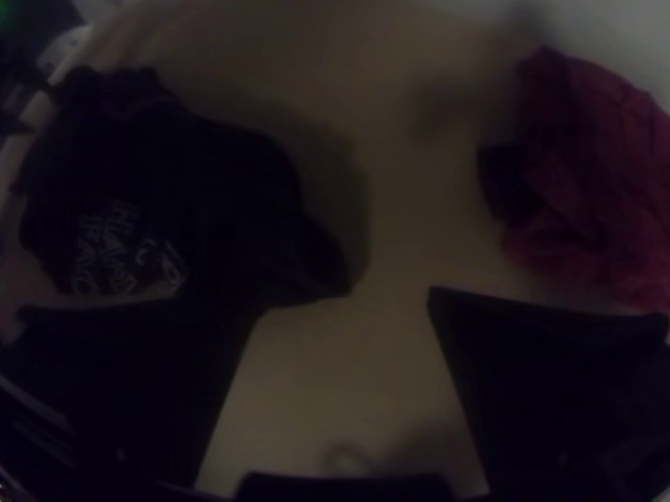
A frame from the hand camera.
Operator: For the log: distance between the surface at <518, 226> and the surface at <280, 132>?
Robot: Around 24.0 centimetres, point to point.
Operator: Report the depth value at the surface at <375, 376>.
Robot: About 23.1 centimetres.
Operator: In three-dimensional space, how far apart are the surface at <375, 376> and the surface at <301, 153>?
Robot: roughly 20.9 centimetres
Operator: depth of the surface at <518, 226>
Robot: It's roughly 22.4 centimetres from the lens.
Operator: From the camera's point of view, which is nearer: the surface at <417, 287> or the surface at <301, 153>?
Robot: the surface at <417, 287>
